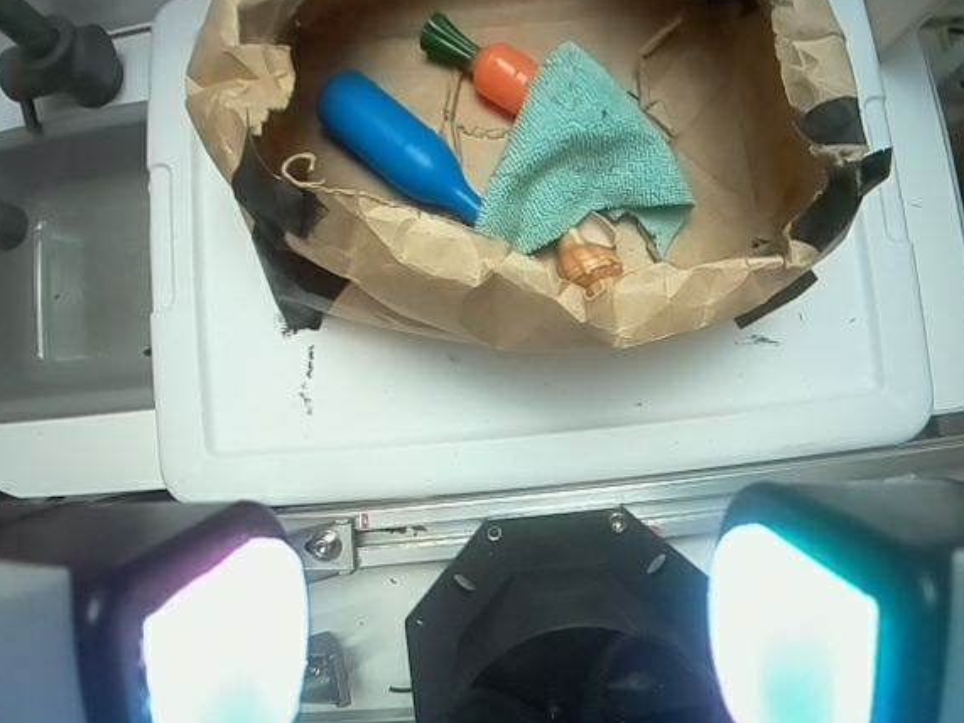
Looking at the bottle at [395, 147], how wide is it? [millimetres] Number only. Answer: 35
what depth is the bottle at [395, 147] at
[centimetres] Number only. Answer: 28.0
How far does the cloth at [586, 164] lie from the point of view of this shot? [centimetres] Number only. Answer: 27.7
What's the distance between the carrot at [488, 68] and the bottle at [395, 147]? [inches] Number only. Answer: 2.7
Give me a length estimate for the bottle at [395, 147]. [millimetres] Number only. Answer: 104
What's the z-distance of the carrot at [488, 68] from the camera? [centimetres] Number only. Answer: 29.5
